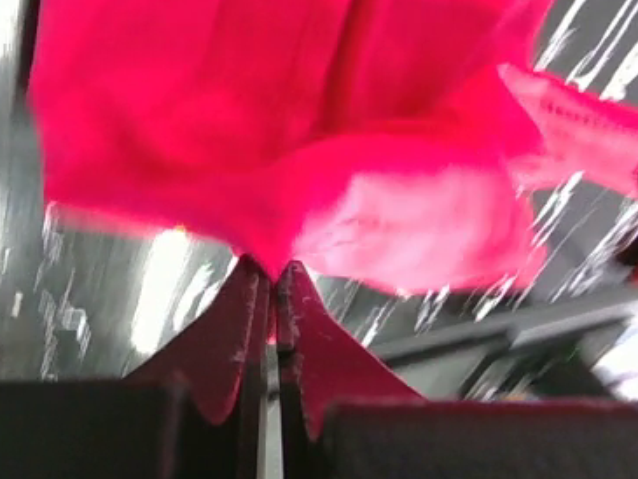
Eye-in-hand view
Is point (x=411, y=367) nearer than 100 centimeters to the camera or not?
Yes
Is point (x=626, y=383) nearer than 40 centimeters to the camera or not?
No
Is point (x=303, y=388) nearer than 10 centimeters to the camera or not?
Yes
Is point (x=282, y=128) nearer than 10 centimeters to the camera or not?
No
